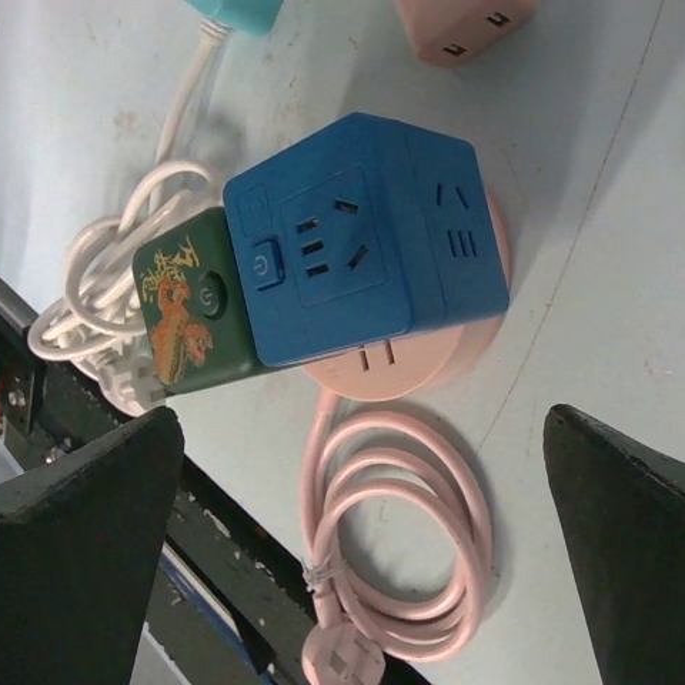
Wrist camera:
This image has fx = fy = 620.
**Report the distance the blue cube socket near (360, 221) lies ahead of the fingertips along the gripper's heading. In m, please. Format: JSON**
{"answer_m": 0.044}

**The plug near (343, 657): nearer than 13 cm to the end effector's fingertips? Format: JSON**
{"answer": false}

